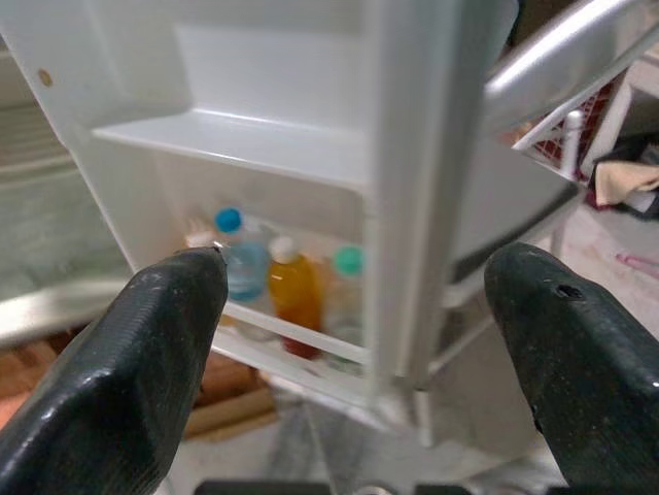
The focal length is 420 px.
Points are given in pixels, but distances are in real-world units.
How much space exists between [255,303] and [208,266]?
474 millimetres

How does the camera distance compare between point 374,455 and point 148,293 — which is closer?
point 148,293

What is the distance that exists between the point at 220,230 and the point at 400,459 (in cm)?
57.7

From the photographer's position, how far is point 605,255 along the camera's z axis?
42.59 inches

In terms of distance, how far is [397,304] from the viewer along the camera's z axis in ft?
1.375

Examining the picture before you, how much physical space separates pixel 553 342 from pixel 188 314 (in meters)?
0.066

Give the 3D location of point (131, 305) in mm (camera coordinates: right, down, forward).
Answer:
(-32, 9, 67)

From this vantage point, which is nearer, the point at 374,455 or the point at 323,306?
the point at 323,306

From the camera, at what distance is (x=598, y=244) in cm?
111.1

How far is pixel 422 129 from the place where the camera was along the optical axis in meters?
0.306

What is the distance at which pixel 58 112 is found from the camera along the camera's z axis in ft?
1.342

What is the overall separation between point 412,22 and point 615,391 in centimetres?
23.3

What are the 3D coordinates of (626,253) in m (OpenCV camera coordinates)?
(0.771, 0.013, 1.082)

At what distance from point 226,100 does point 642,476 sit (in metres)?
0.418

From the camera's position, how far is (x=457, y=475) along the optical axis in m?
0.776

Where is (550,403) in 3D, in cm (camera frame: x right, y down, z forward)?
(4.0, 2.9, 7.7)

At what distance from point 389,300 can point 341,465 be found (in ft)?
1.752

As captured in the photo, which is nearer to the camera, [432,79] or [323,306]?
[432,79]

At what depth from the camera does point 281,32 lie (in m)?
0.332

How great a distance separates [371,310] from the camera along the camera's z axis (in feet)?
1.300

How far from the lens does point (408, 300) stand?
1.423ft

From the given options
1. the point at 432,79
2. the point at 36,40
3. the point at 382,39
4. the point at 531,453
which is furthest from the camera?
the point at 531,453

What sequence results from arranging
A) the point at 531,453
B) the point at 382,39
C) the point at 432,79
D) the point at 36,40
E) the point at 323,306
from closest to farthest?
the point at 382,39 < the point at 432,79 < the point at 36,40 < the point at 323,306 < the point at 531,453
